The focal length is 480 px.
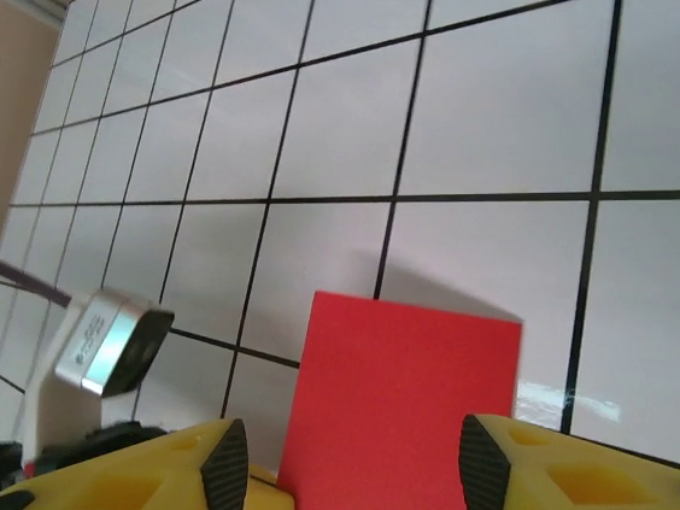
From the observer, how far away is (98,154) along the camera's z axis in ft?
1.660

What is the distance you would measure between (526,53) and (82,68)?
56.2 cm

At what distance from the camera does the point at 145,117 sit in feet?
1.513

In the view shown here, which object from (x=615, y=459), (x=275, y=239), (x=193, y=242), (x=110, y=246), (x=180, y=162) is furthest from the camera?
(x=110, y=246)

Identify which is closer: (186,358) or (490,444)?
(490,444)

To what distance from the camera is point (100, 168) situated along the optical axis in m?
0.495

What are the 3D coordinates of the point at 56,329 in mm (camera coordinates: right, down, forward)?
(-283, 75, 472)

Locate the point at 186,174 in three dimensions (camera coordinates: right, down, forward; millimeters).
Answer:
(-126, -66, 394)

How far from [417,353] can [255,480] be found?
9.1 centimetres

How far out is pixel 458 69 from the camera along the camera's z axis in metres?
0.256

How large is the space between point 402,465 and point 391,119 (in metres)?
0.184

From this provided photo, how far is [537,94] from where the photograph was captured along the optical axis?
226 mm

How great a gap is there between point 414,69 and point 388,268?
117 mm

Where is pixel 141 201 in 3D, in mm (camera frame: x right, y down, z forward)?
(-178, -47, 428)

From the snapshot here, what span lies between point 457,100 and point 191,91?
26.2cm

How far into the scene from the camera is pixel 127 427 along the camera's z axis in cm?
22.6

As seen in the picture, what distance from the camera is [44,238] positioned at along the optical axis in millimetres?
542

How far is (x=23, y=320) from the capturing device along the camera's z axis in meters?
0.524

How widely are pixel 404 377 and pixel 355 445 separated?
0.037m

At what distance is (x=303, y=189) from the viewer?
12.05 inches

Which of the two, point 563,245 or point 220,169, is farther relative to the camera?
point 220,169

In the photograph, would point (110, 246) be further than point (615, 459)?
Yes

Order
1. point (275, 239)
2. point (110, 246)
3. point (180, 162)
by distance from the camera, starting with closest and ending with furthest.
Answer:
point (275, 239)
point (180, 162)
point (110, 246)
